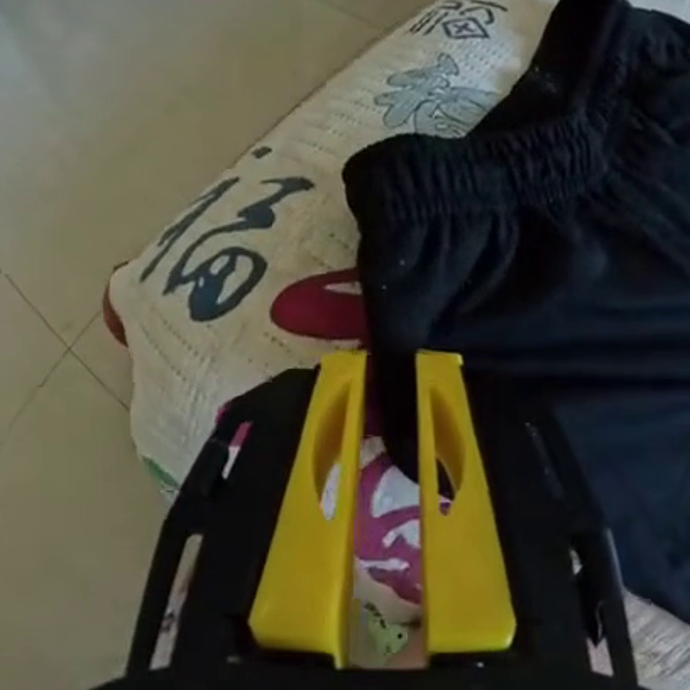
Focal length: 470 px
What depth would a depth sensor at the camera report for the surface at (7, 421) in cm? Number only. 78
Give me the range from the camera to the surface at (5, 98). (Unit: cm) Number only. 101
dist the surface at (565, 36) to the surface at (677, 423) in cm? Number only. 29
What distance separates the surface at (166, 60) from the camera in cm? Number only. 101
